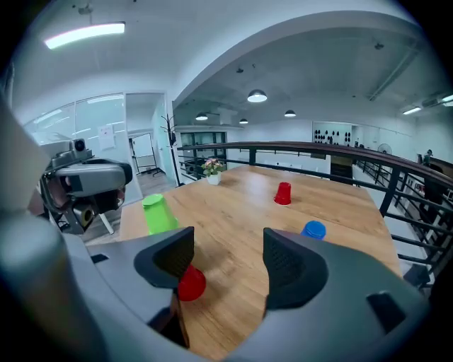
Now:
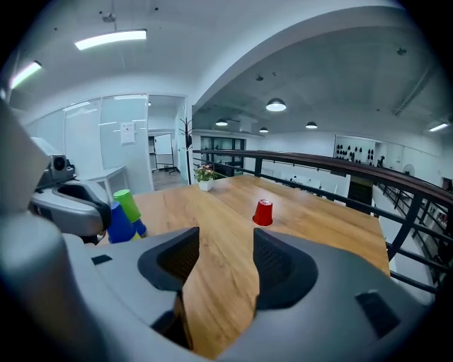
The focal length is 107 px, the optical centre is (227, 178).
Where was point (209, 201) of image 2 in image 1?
[227, 194]
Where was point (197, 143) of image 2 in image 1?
[178, 141]
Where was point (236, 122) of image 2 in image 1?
[216, 115]
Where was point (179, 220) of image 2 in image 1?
[209, 217]
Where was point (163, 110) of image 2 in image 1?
[139, 110]
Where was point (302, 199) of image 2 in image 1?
[303, 180]
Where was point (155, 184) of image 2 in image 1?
[141, 189]
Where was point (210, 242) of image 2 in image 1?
[253, 228]
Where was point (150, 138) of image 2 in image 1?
[129, 140]
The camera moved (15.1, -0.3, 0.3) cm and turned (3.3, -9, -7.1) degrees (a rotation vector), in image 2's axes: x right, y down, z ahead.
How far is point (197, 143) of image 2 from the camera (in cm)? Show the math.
In image 1: (178, 141)
Lens distortion: small
Without the rotation = (178, 141) rotated by (-3.3, 9, 7.1) degrees = (202, 145)
Parallax in x = 202 - 197 = 5 px, too small to triangulate
Depth ≈ 550.2 cm
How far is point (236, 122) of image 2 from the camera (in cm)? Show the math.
In image 1: (216, 115)
Lens distortion: too large to triangulate
Depth ≈ 523.3 cm
